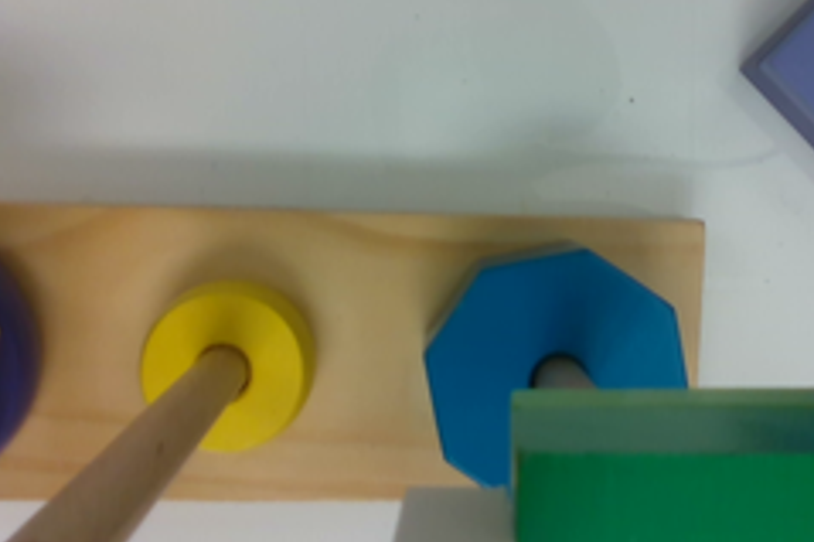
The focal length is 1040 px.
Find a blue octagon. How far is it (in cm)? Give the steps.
Position in the image: (505, 363)
Edges: (435, 409), (650, 291)
Span in the image = sqrt((650 - 435)**2 + (409 - 291)**2) = 245 px
Actual span ~ 6.6 cm
Distance = focal length * actual span / span in the image = 1040 * 6.6 / 245 = 28.0 cm
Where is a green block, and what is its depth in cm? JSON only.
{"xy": [761, 536], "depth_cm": 12.6}
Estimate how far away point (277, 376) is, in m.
0.29
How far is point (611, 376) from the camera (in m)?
0.28
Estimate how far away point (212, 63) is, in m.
0.32
